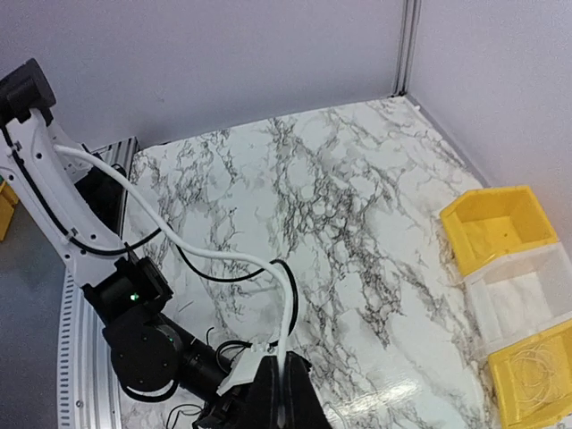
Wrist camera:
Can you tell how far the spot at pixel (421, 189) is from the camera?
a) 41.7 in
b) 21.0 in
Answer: b) 21.0 in
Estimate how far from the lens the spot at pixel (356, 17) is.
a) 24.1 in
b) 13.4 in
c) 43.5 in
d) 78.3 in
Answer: a) 24.1 in
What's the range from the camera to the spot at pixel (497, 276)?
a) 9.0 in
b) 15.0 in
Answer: b) 15.0 in
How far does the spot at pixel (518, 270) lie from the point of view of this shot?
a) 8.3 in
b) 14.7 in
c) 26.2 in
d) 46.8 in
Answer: b) 14.7 in
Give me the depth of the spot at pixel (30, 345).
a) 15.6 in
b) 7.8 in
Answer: a) 15.6 in
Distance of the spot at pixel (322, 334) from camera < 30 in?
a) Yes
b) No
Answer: a) Yes
